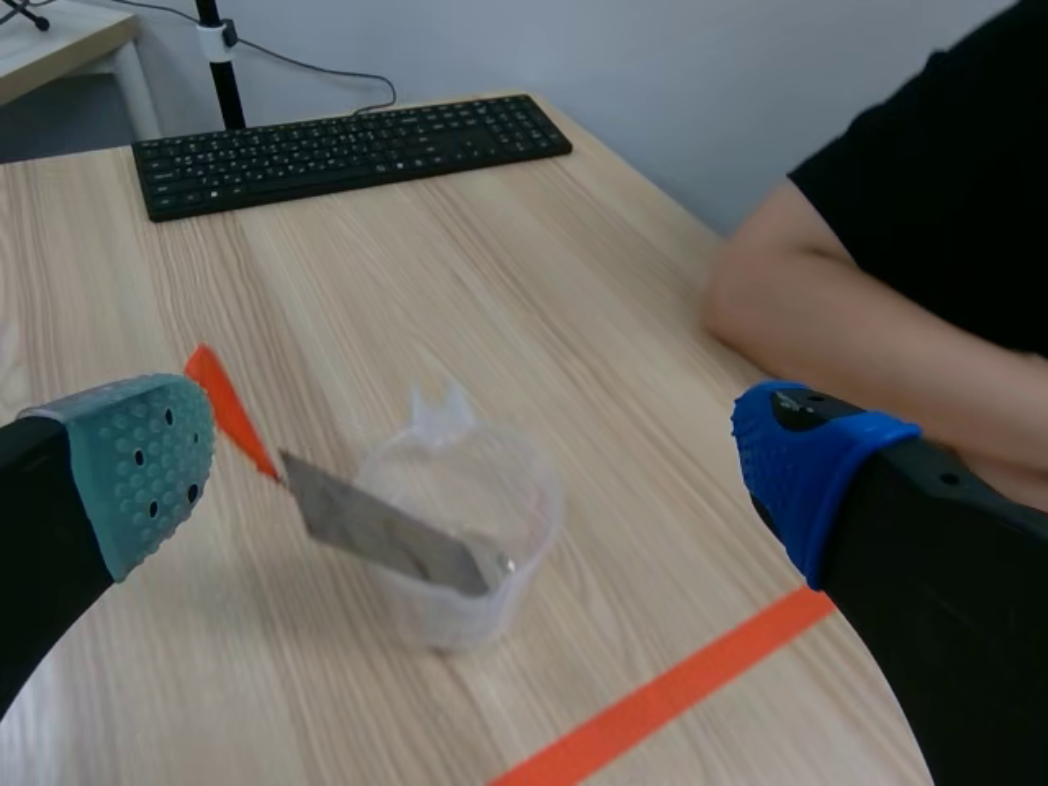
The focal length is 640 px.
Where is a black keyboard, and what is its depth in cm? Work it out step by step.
Pixel: (352, 148)
Opposite edges: (139, 183), (554, 124)
Span in pixels = √((554 − 139)² + (183 − 124)²) = 419 px
True span ≈ 41.6 cm
Depth = focal length × true span / span in pixels = 640 × 41.6 / 419 = 63.5 cm
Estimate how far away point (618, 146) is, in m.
0.822
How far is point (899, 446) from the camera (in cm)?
8.2
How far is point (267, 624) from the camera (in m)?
0.327
